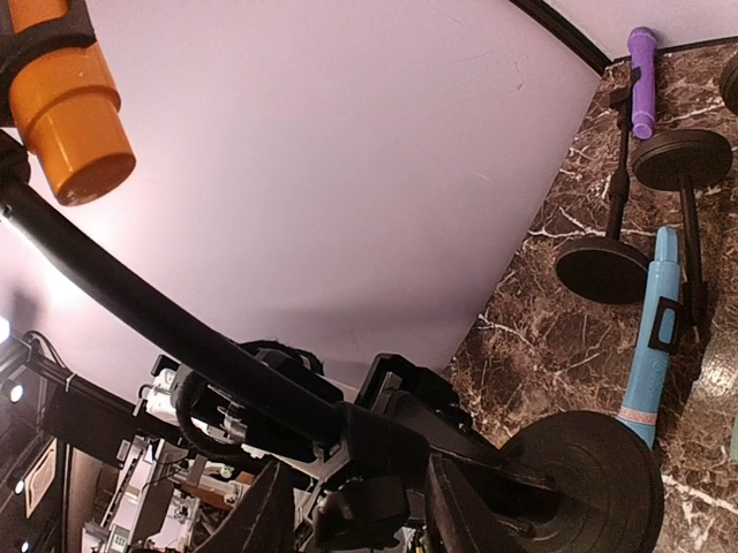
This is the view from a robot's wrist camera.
vertical distance from gripper axis to the orange mic (tool frame)? Roughly is fine.
up: 10cm
fingertips—the microphone @ (657, 333) distance? Roughly is fine.
30cm
how much further forward from the jaw tips to the orange mic
Roughly is fine.
2cm
Which way to the orange mic from the tool tip, left or right?
left
